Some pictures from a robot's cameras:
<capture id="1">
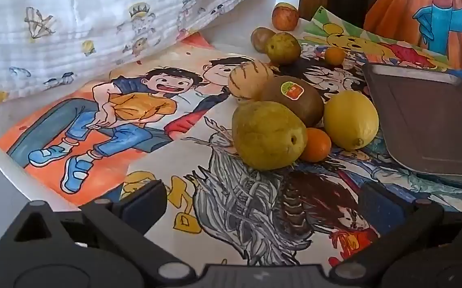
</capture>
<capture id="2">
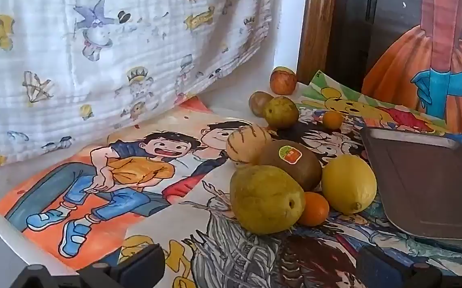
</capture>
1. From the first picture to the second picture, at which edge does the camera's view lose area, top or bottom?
Bottom
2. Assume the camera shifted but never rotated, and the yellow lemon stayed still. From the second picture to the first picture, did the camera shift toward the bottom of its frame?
Yes
